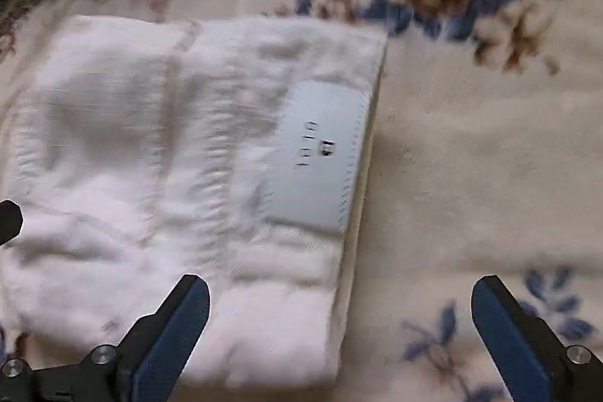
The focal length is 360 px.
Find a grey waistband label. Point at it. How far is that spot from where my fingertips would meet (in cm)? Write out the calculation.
Where the fingertips would meet: pixel (342, 276), depth ≈ 12.9 cm
Grey waistband label: pixel (320, 158), depth ≈ 15.8 cm
Forward = object depth - fingertip depth = 15.8 - 12.9 = 2.9 cm
Right of the fingertips ≈ -0.9 cm
Down from the fingertips ≈ -4.5 cm
Distance = sqrt(forward^2 + right^2 + down^2) = sqrt(2.9^2 + (-0.9)^2 + (-4.5)^2) = 5.4 cm
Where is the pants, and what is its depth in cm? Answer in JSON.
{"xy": [166, 164], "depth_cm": 17.8}
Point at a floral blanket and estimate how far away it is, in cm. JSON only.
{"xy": [575, 135], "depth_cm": 18.7}
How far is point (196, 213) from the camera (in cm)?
16.6
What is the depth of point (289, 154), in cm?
16.1
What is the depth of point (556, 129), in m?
0.19
